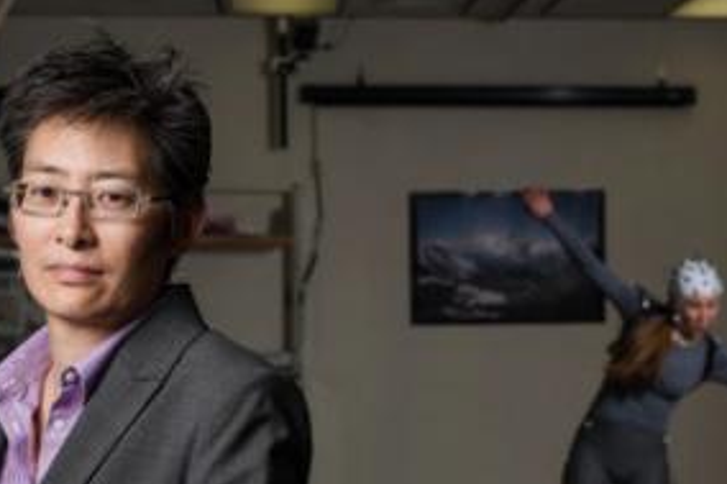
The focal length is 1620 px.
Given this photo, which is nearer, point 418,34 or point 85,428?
point 85,428

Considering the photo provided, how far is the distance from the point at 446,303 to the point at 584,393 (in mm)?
899

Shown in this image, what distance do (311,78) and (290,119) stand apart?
0.25 m

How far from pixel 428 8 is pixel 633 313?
3.22m

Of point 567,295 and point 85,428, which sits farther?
point 567,295

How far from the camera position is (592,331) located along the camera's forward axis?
886cm

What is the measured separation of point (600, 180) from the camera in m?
8.90

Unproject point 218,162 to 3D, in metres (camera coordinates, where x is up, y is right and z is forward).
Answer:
(0.43, -0.78, 8.75)

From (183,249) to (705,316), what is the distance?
4227mm

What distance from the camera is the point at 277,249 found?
8.79 meters

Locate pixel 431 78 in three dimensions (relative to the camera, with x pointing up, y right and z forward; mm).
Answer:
(886, 367, 8863)

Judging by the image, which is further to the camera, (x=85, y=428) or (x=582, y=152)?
(x=582, y=152)

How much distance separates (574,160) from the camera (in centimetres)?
889

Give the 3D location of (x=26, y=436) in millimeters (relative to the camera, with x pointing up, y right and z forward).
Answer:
(-180, -313, 1489)

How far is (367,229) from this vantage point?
8.84m

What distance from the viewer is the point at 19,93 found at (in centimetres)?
140

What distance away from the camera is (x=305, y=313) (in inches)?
346

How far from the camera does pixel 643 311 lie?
18.5 ft

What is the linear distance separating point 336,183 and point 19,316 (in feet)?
6.06

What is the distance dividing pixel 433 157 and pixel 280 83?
36.4 inches

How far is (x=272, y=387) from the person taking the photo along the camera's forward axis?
52.0 inches
